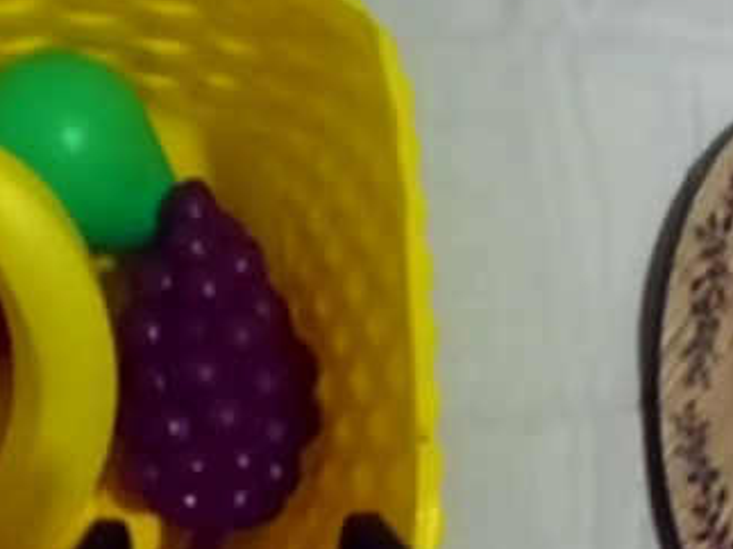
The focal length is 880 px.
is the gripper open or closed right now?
open
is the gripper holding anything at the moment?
no, it doesn't look like it
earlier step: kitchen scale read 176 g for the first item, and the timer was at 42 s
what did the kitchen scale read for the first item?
176 g
Which object lies further away from the lens, point <464, 516> or the green pear seen at <69, 139>?
Point <464, 516>
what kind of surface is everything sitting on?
a white cloth
